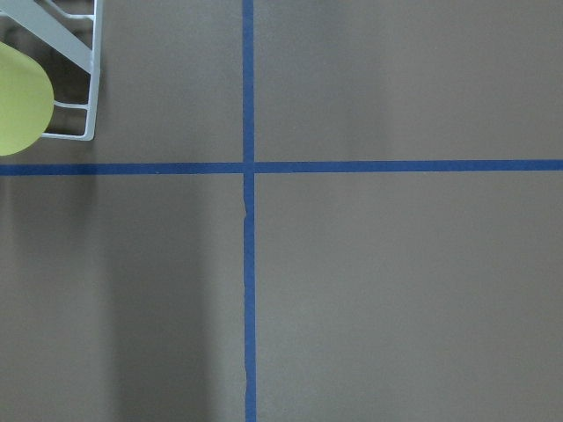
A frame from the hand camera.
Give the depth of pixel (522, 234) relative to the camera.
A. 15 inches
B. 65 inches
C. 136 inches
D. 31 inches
A

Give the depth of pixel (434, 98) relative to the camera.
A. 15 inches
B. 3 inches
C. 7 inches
A

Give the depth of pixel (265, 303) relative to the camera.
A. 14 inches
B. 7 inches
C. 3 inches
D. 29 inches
A

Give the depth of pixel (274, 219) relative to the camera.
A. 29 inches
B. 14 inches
B

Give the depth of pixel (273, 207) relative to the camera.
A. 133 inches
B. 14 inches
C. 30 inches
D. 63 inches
B

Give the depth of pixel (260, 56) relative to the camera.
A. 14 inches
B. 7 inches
A

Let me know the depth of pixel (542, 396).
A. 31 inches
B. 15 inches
B

